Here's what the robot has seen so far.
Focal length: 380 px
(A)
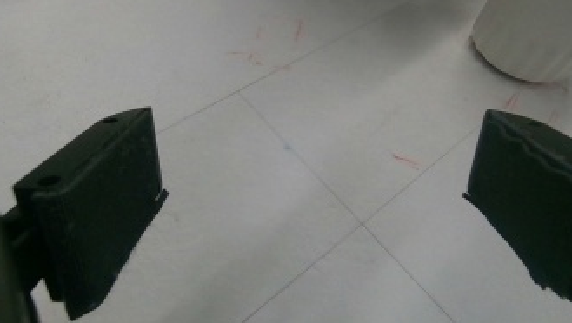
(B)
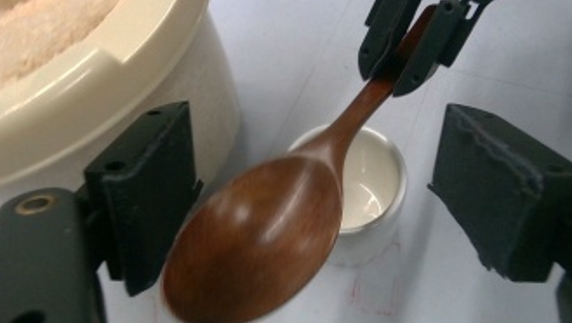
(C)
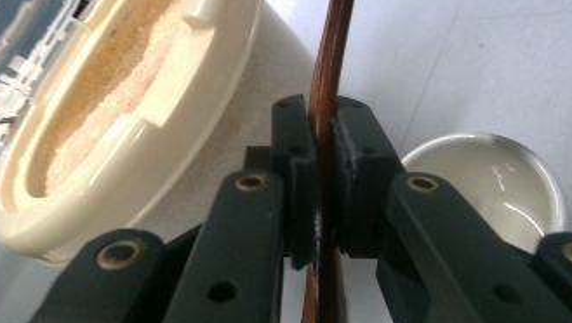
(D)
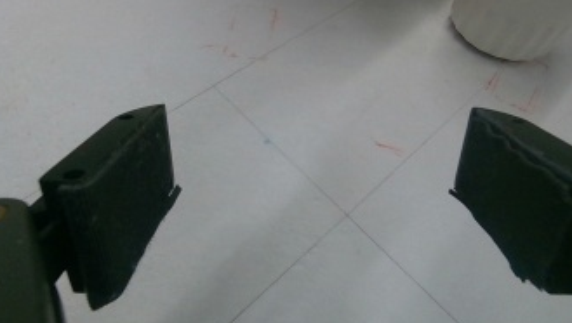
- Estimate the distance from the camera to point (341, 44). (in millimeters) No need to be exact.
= 212
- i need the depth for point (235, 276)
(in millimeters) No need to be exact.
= 142
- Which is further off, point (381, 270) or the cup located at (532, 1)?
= cup located at (532, 1)
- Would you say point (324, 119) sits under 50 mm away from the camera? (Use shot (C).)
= Nope.
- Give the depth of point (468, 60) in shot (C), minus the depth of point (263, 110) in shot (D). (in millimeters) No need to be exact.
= 52
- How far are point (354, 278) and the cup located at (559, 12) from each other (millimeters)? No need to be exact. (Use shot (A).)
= 157
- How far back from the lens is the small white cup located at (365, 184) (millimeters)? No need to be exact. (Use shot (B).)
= 237
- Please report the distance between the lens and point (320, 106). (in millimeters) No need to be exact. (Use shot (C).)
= 102
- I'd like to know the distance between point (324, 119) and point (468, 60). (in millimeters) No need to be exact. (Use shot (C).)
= 178
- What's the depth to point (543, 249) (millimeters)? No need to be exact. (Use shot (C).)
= 65
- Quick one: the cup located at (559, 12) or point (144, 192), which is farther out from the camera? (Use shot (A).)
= cup located at (559, 12)
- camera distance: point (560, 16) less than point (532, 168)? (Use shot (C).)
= Nope.
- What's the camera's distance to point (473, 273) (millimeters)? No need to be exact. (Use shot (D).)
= 149
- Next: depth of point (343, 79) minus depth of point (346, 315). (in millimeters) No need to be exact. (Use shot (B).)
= 85
